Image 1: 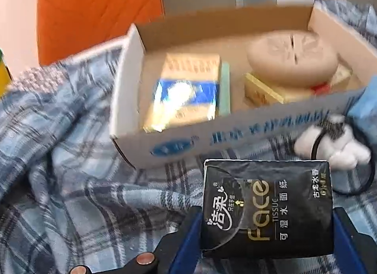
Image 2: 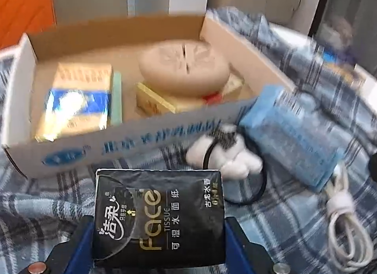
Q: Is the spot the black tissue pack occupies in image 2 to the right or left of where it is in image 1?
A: Left
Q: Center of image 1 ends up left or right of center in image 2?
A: Left
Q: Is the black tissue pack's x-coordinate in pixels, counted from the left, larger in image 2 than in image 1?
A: No
